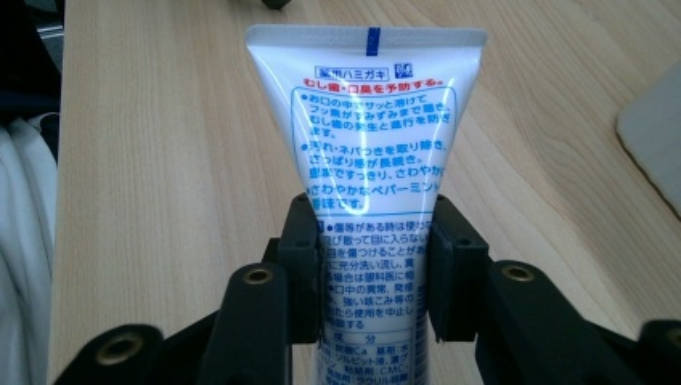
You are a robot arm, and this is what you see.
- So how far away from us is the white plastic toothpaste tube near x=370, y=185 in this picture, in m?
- 0.079 metres.
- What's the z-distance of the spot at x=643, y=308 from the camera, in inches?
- 6.5 inches.
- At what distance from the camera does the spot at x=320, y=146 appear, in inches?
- 3.2 inches.
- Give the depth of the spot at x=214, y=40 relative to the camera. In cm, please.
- 23.3 centimetres.
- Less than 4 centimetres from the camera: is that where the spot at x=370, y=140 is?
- No.
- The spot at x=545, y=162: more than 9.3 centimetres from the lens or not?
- Yes.
